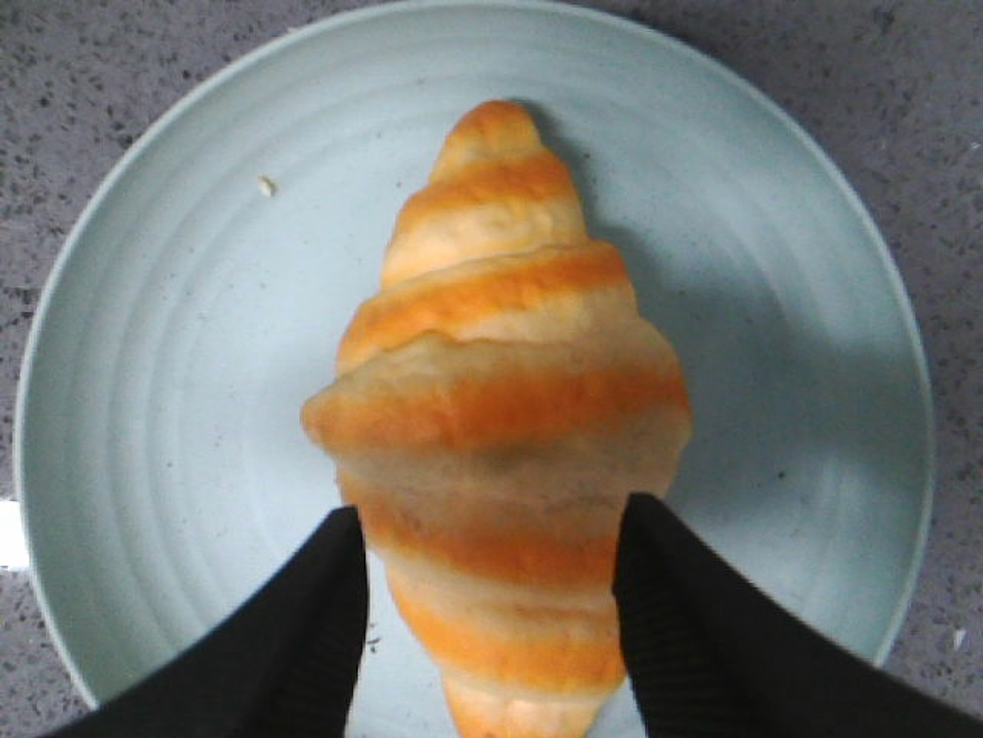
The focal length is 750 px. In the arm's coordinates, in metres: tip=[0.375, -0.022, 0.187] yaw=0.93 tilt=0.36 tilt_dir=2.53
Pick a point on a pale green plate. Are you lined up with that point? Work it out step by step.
Pale green plate: at (200, 300)
Where the gripper would land: (501, 514)
Offset right in the image ≈ -0.072 m
Offset up in the image ≈ 0.047 m
Image right, in the arm's axes = (cos(yaw), sin(yaw)) = (cos(0.93), sin(0.93)) = (0.598, 0.802)
Image up, in the arm's axes = (-sin(yaw), cos(yaw)) = (-0.802, 0.598)
Move = offset right × image right + offset up × image up = -0.072 × (0.598, 0.802) + 0.047 × (-0.802, 0.598) = (-0.081, -0.030) m
New position = tip + move = (0.375, -0.022) + (-0.081, -0.030) = (0.294, -0.052) m
Length of the move = √((-0.081)² + (-0.030)²) = 0.086 m
Lined up (within 0.02 m)? 0.086 ≥ 0.02, so no
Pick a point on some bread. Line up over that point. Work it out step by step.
Bread: at (493, 415)
Where the gripper would land: (501, 514)
Offset right in the image ≈ -0.001 m
Offset up in the image ≈ 0.019 m
Image right, in the arm's axes = (cos(yaw), sin(yaw)) = (cos(0.93), sin(0.93)) = (0.598, 0.802)
Image up, in the arm's axes = (-sin(yaw), cos(yaw)) = (-0.802, 0.598)
Move = offset right × image right + offset up × image up = -0.001 × (0.598, 0.802) + 0.019 × (-0.802, 0.598) = (-0.016, 0.011) m
New position = tip + move = (0.375, -0.022) + (-0.016, 0.011) = (0.359, -0.011) m
Length of the move = √((-0.016)² + 0.011²) = 0.019 m
Lined up already (within 0.02 m)? 0.019 < 0.02, so yes
